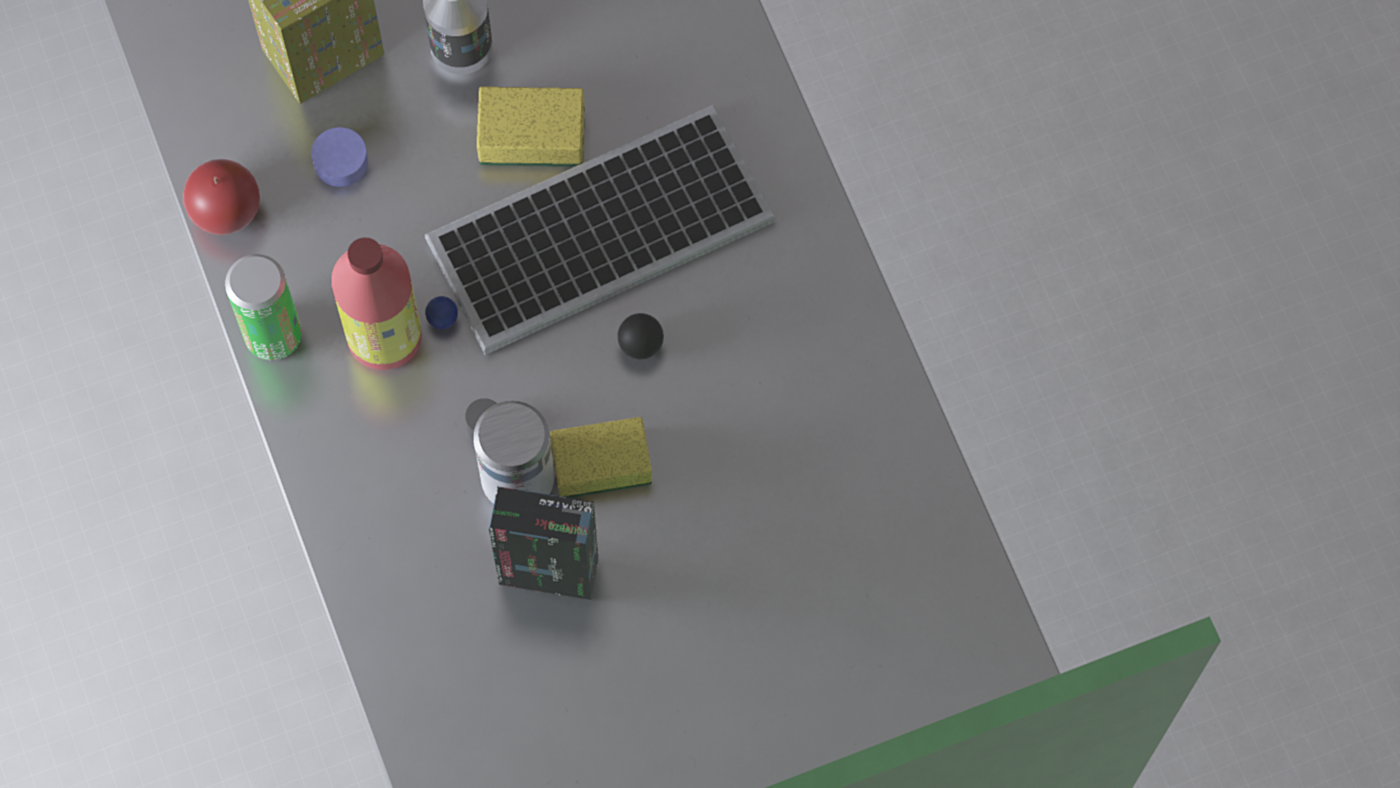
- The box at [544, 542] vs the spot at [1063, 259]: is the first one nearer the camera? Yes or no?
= Yes.
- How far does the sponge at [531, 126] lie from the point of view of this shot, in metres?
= 2.91
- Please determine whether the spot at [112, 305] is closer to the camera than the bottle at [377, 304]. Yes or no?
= No.
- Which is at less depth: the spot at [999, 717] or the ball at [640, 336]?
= spot at [999, 717]
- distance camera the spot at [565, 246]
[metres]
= 2.90
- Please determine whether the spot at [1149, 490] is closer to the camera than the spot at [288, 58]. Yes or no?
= No.
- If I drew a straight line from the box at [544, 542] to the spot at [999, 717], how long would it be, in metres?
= 0.55
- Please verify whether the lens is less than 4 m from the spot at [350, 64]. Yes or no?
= Yes.
